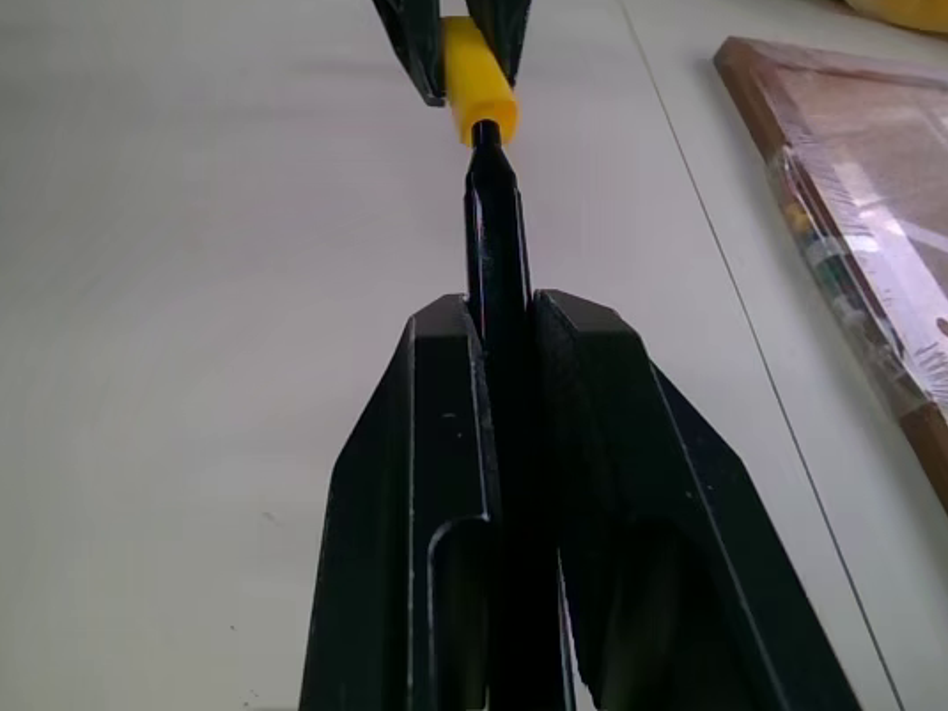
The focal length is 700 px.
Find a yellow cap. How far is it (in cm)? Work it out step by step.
Pixel: (477, 89)
Edges: (447, 89), (502, 71)
Size in the image = √((502 − 447)² + (89 − 71)²) = 58 px
Actual size ≈ 1.1 cm
Depth = focal length × actual size / size in the image = 700 × 1.1 / 58 = 13.3 cm
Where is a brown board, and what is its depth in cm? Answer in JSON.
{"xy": [867, 142], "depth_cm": 36.0}
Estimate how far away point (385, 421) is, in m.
0.070
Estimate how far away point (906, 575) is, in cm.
24.1
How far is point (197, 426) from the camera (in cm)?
20.8
